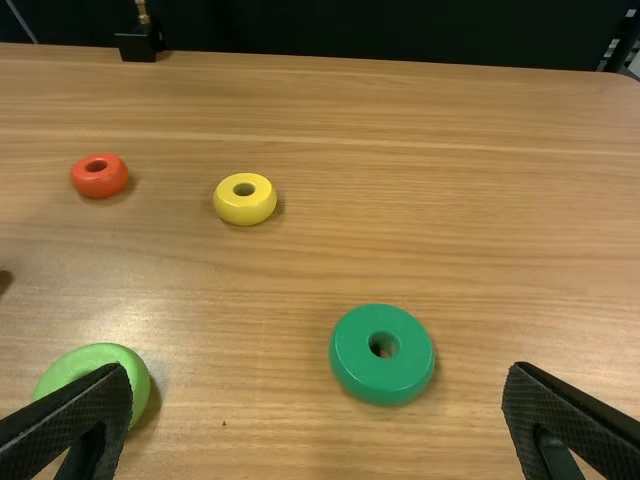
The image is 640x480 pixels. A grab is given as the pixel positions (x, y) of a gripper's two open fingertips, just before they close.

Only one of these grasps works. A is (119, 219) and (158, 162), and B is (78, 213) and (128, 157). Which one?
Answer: B

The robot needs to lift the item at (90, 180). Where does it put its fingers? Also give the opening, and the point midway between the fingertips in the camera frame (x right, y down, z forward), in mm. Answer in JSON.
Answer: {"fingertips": [[62, 194], [142, 171]], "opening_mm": 64, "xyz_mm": [-177, -50, 324]}

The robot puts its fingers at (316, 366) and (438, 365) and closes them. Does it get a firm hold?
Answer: Yes

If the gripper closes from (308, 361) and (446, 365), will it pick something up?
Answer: Yes

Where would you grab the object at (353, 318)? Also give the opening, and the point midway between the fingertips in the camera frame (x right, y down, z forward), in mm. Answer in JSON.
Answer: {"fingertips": [[314, 336], [447, 386]], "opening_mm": 78, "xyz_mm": [37, 67, 220]}

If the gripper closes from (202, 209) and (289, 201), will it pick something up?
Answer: Yes

